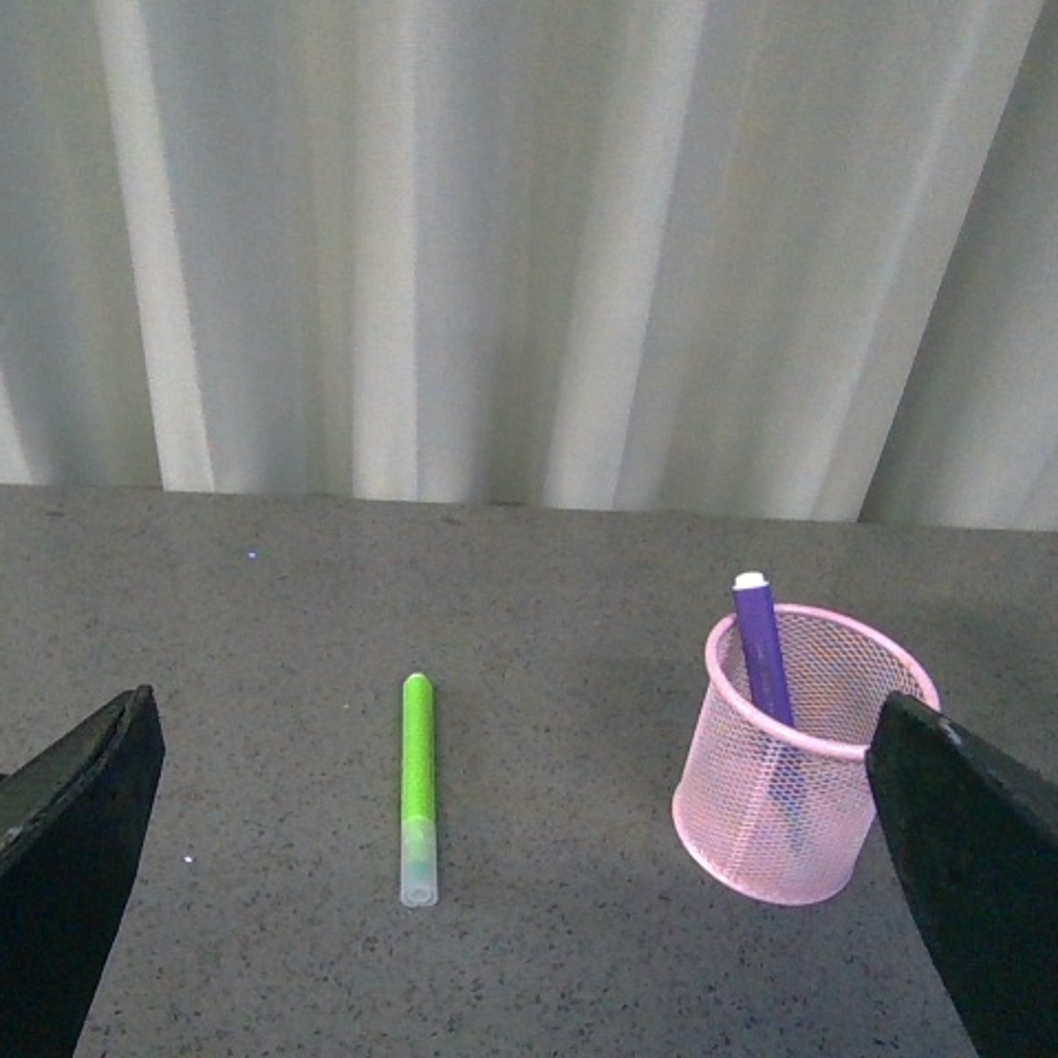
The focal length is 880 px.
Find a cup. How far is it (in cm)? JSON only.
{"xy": [796, 763], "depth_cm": 33.3}
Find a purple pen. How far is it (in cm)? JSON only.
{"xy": [761, 644], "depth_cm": 37.1}
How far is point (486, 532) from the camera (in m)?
0.634
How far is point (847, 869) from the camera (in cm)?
37.5
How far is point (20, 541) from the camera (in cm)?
59.9
